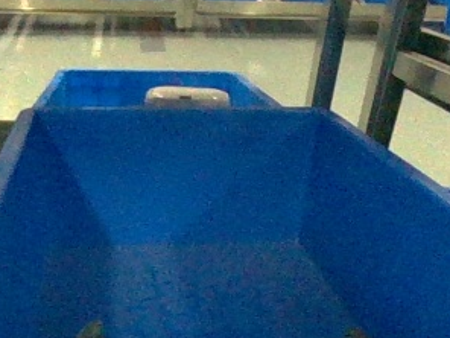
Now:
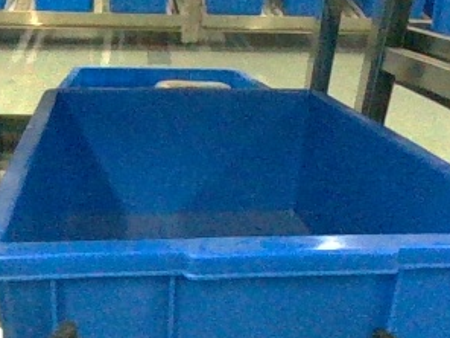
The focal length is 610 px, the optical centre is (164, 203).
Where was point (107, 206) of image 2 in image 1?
[92, 237]
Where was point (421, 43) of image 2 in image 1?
[436, 48]
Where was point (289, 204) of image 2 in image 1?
[295, 234]
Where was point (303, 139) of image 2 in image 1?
[310, 163]
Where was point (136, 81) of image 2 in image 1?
[125, 86]
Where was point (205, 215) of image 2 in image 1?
[202, 246]
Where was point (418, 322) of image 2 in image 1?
out of view
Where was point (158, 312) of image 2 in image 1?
out of view
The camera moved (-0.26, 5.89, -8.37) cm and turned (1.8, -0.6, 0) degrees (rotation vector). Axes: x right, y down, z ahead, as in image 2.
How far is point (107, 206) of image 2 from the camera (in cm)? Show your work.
Same point in image 1: (92, 237)
Lens distortion: small
Corrected for the turn = (92, 237) rotated by (-1.8, 0.6, 0) degrees = (98, 256)
Shift in y = 256 − 206 = 50 px
Pixels from centre = 256 − 203 = 53 px
Depth = (focal length × move down − pixels from centre × move ahead) ÷ shift = (610 × 5.89 − 53 × (-8.37)) ÷ 50 = (3592.9 − (-443.61)) ÷ 50 = 4036.51 ÷ 50 = 80.7 cm
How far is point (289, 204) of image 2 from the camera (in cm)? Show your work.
Same point in image 1: (295, 234)
Lens distortion: small
Corrected for the turn = (295, 234) rotated by (-1.8, 0.6, 0) degrees = (302, 253)
Shift in y = 253 − 204 = 49 px
Pixels from centre = 253 − 203 = 50 px
Depth = (focal length × move down − pixels from centre × move ahead) ÷ shift = (610 × 5.89 − 50 × (-8.37)) ÷ 49 = (3592.9 − (-418.5)) ÷ 49 = 4011.4 ÷ 49 = 81.9 cm
